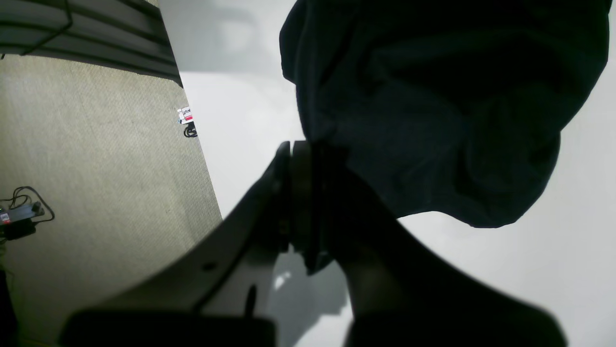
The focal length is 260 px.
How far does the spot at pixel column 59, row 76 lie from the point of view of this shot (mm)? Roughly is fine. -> 1063
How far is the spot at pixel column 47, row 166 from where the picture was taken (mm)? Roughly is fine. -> 1179
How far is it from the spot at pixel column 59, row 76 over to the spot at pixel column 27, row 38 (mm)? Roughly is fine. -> 1232
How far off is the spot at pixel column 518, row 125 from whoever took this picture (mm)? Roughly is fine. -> 276
